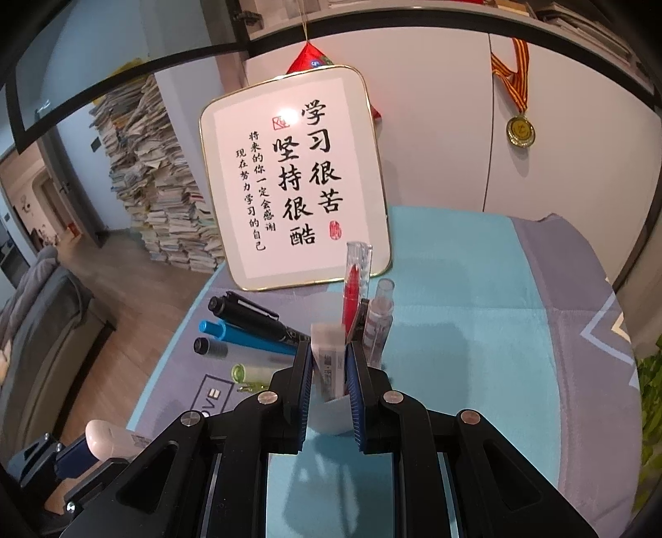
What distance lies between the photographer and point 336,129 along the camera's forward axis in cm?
22.8

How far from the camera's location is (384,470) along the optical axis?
0.153m

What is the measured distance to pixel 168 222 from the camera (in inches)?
41.12

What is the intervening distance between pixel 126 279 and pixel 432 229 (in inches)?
75.36

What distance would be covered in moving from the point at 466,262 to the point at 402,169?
0.320 m

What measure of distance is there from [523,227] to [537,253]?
5.9cm

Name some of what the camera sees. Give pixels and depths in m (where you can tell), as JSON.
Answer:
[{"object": "printed sleeve", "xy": [328, 355], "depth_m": 0.115}, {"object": "red pen", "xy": [352, 289], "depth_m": 0.135}, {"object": "cup", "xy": [331, 418]}]

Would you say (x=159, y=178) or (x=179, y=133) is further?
(x=159, y=178)

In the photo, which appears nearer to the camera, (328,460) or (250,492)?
(250,492)

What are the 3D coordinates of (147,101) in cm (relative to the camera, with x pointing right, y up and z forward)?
(-63.5, 63.6, 54.7)

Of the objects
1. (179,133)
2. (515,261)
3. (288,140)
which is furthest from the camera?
(179,133)

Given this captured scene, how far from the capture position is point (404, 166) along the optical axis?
498 millimetres

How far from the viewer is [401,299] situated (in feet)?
0.852

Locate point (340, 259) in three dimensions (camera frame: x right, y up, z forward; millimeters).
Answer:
(13, 25, 281)

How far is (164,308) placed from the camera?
1104mm

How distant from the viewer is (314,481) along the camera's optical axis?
154mm

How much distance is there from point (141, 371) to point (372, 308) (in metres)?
1.209

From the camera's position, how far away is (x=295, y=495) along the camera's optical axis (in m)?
0.146
